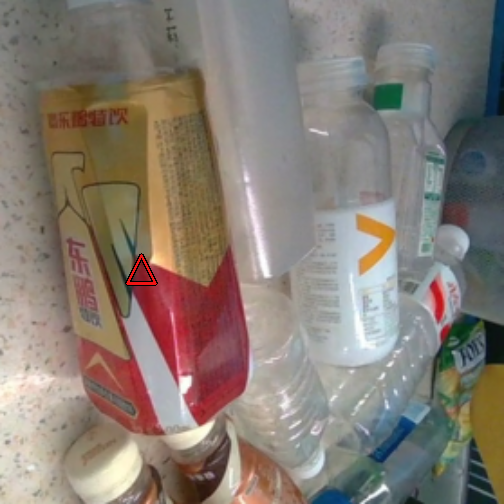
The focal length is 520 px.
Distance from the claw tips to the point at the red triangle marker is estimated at 95 mm.
